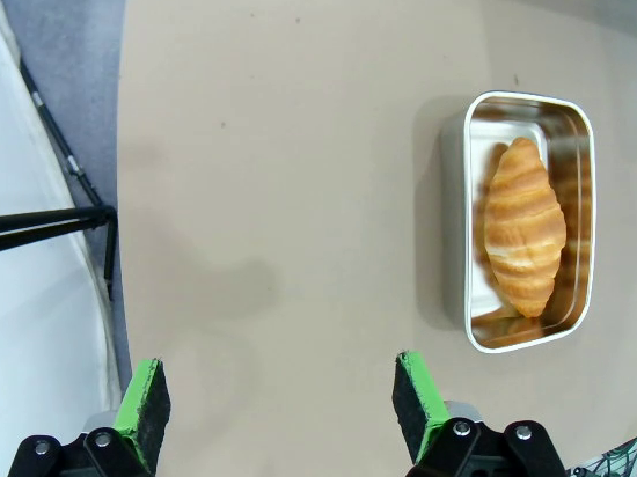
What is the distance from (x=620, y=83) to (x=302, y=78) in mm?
336

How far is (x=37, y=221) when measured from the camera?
0.605 meters

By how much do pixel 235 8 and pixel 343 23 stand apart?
0.081 meters

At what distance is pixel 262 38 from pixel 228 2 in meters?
0.039

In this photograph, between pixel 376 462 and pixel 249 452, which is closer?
pixel 249 452

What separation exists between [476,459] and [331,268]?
225mm

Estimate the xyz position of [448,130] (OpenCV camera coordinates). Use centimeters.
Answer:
(10.0, -8.3, 30.6)

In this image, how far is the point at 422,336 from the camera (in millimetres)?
332

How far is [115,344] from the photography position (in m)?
0.979

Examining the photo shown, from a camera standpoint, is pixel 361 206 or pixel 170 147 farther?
pixel 361 206

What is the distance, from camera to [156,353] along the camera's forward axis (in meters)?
0.294

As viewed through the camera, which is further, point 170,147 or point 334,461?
point 334,461

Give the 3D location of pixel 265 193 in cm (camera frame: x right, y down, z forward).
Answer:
(-3.7, -3.2, 29.5)

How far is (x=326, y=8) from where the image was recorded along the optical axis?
0.936ft

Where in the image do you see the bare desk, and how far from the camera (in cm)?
[283,142], 29.3 cm

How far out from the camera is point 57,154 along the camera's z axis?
3.236 ft

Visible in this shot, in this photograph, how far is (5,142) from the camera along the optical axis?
2.617 ft

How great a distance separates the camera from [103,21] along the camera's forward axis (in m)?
0.950
